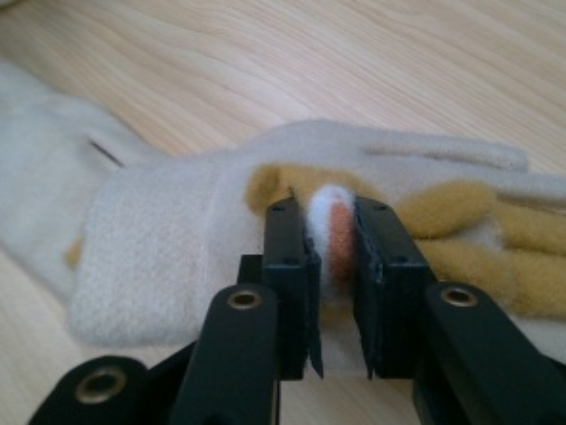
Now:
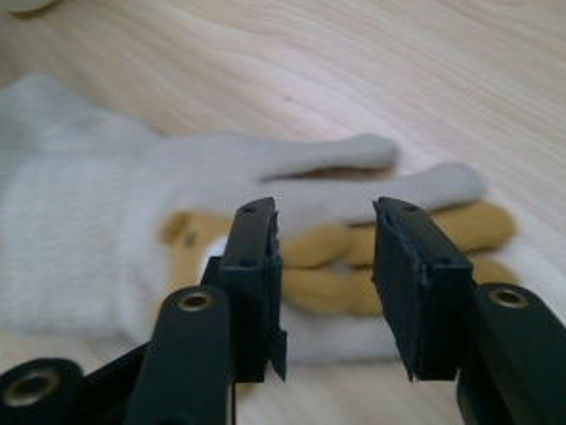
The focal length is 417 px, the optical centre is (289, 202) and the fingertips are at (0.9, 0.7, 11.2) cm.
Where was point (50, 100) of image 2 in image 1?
[15, 86]
